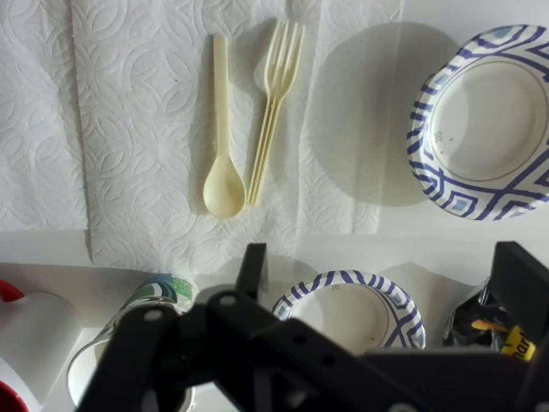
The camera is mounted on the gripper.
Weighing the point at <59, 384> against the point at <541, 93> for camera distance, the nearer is the point at <541, 93>.
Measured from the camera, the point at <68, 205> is 369 mm away.
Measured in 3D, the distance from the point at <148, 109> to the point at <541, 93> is 316 mm.
